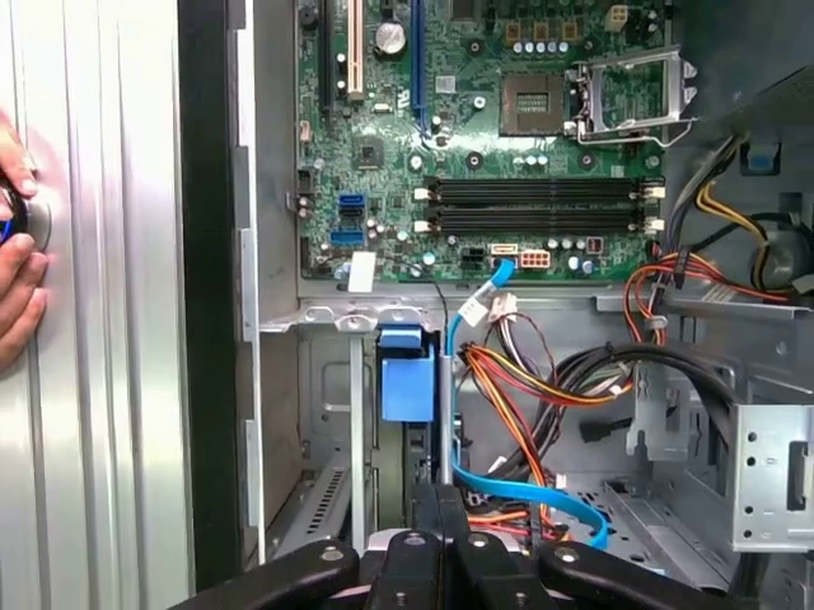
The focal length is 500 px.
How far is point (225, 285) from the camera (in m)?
0.19
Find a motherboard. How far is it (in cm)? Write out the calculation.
Position in the image: (445, 162)
Edges: (298, 139), (657, 142)
Apparent size = sqrt((657 - 298)^2 + (142 - 139)^2) = 359 px
Physical size ≈ 23.8 cm
Depth = focal length * physical size / apparent size = 500 * 23.8 / 359 = 33.1 cm
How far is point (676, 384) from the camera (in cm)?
30.0
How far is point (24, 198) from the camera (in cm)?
35.5
